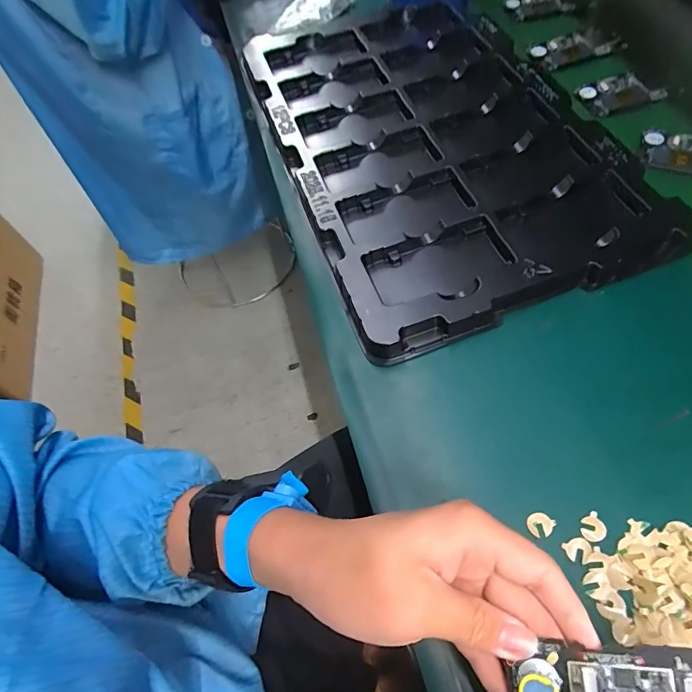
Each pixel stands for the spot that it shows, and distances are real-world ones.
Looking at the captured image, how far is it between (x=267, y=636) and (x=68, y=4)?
3.158 ft

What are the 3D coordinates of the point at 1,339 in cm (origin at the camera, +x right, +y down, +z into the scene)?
(-89.5, 0.2, 131.4)

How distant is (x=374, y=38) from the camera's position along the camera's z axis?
69.0cm

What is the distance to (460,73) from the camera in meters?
0.622

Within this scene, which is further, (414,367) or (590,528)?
(414,367)

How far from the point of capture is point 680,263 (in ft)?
1.302

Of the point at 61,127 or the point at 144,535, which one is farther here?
the point at 61,127

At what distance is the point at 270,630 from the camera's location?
0.392 m

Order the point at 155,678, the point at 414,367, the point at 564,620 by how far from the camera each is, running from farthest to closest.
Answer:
1. the point at 414,367
2. the point at 155,678
3. the point at 564,620

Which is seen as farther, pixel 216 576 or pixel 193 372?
pixel 193 372

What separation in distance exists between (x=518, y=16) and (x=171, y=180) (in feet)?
2.525

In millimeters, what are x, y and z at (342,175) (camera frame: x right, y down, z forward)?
(1, -194, 563)

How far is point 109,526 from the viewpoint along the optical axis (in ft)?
0.896

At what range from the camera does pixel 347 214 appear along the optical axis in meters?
0.508

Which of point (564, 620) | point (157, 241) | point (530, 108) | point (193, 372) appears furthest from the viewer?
point (193, 372)

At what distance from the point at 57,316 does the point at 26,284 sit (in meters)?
0.111

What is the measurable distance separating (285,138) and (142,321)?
1.036 m

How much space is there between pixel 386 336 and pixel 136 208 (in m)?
0.987

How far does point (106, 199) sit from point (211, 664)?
1.102 meters

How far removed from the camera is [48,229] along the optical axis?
4.953 ft

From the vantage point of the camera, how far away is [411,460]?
0.345 metres

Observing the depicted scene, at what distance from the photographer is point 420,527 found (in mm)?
201

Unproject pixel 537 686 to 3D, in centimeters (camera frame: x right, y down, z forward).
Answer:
(8.7, 15.6, 17.7)
